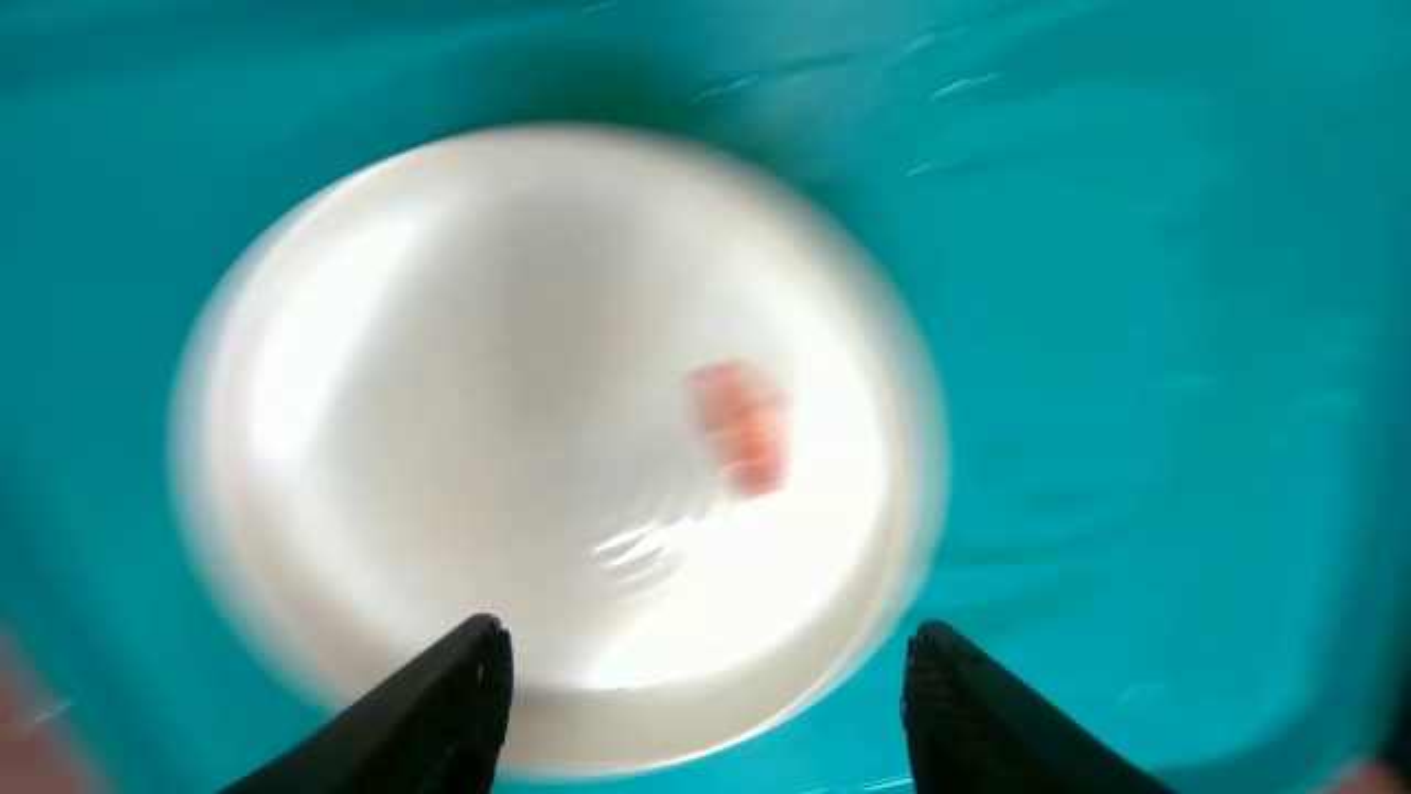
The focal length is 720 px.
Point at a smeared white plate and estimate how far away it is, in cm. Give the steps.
Pixel: (448, 459)
Opposite edges: (203, 318), (924, 568)
Apparent size = √((924 - 203)² + (568 - 318)²) = 763 px
Real size ≈ 21.5 cm
Distance from the camera = focal length × real size / apparent size = 720 × 21.5 / 763 = 20.3 cm
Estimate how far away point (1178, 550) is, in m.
0.225
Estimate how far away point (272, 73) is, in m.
0.163
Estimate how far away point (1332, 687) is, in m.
0.244
